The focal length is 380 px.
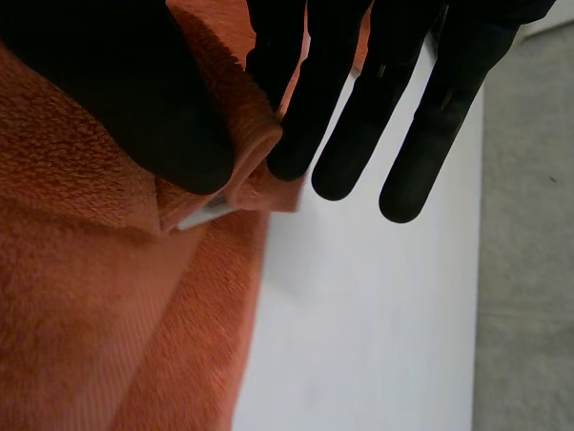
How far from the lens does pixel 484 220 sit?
59.0 centimetres

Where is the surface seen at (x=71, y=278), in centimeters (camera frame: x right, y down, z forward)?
(-6.5, 1.9, 11.3)

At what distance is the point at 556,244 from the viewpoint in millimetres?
510

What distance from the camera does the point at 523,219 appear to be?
0.555 meters

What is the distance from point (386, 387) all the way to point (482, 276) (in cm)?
33.6

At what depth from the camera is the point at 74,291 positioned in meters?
0.113

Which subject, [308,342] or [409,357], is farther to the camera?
[409,357]

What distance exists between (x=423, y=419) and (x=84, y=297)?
12.83 inches

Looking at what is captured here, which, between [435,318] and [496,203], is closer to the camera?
[435,318]

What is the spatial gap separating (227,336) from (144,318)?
0.038 meters

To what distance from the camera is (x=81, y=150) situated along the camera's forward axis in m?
0.102

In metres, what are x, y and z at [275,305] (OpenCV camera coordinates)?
(-0.006, 0.047, 0.195)

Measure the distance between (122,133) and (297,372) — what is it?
17.2cm

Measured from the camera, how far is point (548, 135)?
23.76 inches

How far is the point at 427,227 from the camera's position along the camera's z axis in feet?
1.286

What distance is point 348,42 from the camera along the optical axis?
123 mm

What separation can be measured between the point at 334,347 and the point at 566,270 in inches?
16.40

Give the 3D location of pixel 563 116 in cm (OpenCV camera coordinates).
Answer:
(45.0, -16.1, 60.8)

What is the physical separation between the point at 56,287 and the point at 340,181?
9.5 cm

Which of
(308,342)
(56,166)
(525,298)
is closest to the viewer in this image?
(56,166)

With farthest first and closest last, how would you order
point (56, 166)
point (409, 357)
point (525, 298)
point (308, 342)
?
point (525, 298), point (409, 357), point (308, 342), point (56, 166)

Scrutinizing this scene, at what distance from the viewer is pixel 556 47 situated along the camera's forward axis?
0.693 metres
